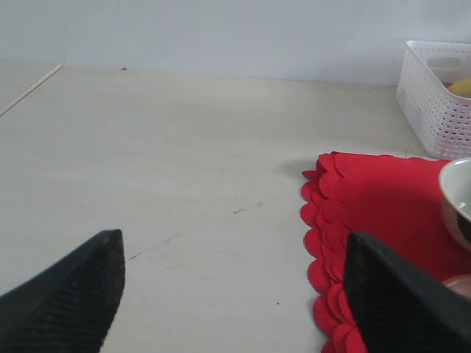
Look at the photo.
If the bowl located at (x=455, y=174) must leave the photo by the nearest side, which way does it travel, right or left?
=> Right.
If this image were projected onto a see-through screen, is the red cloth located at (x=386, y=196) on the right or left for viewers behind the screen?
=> Left.
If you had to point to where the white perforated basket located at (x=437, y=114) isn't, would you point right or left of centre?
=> Left.
